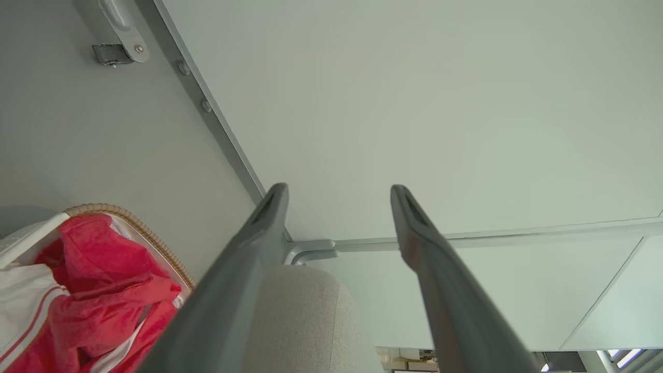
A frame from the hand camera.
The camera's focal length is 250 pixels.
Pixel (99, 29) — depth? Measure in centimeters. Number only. 44.5
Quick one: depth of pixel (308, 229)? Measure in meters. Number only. 0.915
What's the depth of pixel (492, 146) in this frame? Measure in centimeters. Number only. 60.5
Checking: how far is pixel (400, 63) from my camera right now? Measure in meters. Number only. 0.519
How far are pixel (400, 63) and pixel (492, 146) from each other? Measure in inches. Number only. 12.1
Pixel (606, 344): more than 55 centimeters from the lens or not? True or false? true
